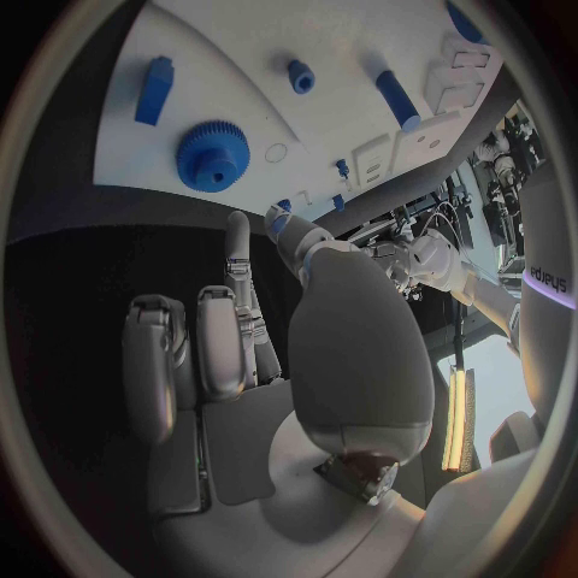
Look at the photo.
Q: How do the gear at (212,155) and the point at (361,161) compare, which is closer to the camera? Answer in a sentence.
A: Between the gear at (212,155) and the point at (361,161), the lens is nearest to the gear at (212,155).
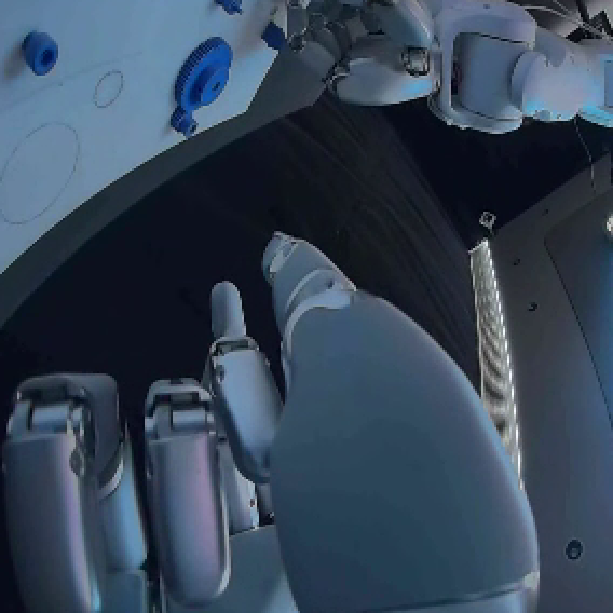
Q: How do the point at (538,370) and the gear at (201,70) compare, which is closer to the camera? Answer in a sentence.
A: Between the point at (538,370) and the gear at (201,70), the lens is nearest to the gear at (201,70).
